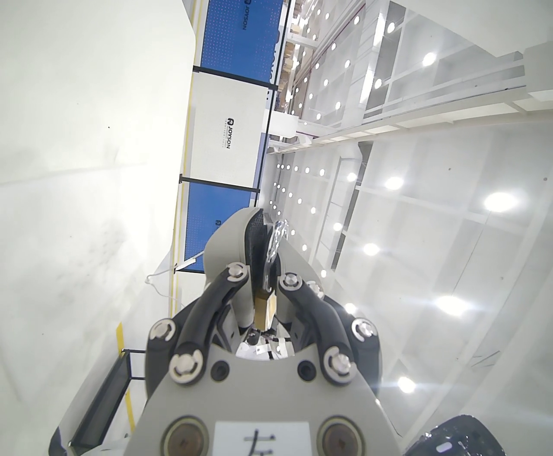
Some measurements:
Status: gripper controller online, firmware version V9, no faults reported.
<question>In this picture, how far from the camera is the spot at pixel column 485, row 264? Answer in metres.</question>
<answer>3.56 meters</answer>
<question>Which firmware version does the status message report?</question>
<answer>V9</answer>
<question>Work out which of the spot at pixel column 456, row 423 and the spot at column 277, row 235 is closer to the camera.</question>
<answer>the spot at column 277, row 235</answer>
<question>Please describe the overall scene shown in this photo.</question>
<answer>A grey and black robotic gripper occupies the lower centre of the view, with a shiny, clear or silvery item at its fingertips. Behind it is a large, bright indoor space, seen tilted on its side, with blue and white panels and a pale floor marked with yellow lines. Numerous lights shine from the white ceiling on the right.</answer>
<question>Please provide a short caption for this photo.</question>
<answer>Robotic gripper in a brightly lit indoor hall</answer>
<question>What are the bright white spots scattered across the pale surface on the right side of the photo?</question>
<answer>Ceiling lights</answer>
